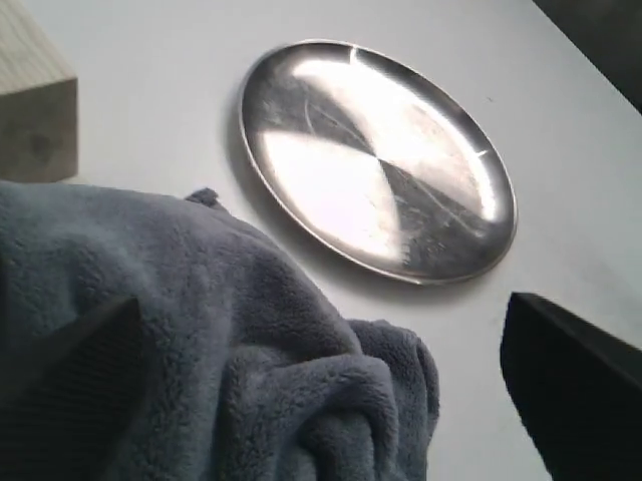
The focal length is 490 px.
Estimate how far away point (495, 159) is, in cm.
48.4
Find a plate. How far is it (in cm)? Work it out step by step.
Pixel: (375, 155)
Opposite edges: (255, 65), (499, 260)
Size in pixels = sqrt((499 - 255)^2 + (260 - 65)^2) = 312 px
Real size: about 26.0 cm
Depth = focal length * real size / size in pixels = 490 * 26.0 / 312 = 40.8 cm
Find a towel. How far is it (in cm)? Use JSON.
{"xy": [221, 341], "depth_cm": 19.2}
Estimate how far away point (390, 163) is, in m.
0.439
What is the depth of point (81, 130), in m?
0.339
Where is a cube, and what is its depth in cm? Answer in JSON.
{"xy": [31, 110], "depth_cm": 24.8}
